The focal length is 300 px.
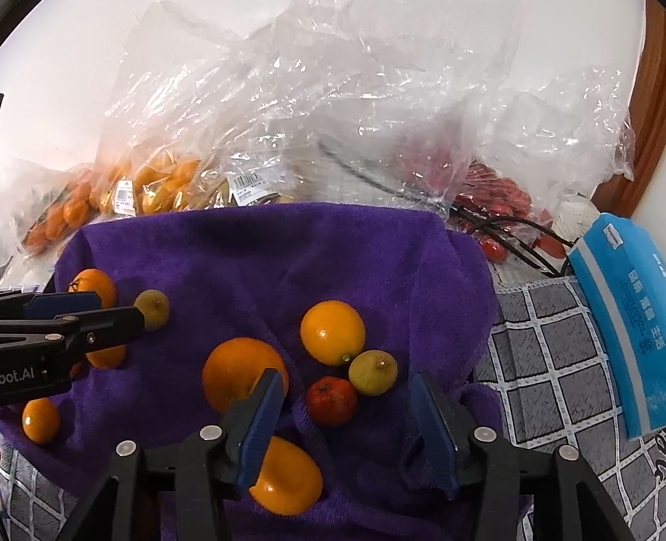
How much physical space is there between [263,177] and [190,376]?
0.16 meters

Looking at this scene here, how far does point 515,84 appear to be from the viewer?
0.25 m

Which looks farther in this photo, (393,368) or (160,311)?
(160,311)

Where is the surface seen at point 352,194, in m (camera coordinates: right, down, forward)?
(0.014, -0.059, 0.225)

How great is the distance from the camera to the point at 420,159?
0.18 meters

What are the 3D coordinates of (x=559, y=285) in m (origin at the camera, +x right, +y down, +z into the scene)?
(0.166, 0.006, 0.174)

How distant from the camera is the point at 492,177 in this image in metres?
0.24

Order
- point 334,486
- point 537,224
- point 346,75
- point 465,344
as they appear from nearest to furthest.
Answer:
point 334,486
point 465,344
point 346,75
point 537,224

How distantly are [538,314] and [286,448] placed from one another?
17.8 centimetres

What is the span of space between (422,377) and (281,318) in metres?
0.10

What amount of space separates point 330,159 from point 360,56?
8.8 centimetres

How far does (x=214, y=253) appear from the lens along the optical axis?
210 mm

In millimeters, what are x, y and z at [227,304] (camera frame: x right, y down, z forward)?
(-68, 21, 183)

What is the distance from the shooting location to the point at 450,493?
5.5 cm

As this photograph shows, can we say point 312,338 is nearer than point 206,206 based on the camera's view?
Yes

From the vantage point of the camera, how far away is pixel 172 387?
5.84 inches

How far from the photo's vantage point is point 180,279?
202 millimetres

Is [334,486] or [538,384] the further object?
[538,384]

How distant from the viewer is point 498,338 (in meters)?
0.16

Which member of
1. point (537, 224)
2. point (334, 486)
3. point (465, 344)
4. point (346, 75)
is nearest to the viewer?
point (334, 486)

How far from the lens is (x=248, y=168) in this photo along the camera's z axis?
8.81 inches

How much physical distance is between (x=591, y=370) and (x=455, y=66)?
0.20 metres

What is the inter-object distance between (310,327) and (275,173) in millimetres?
135
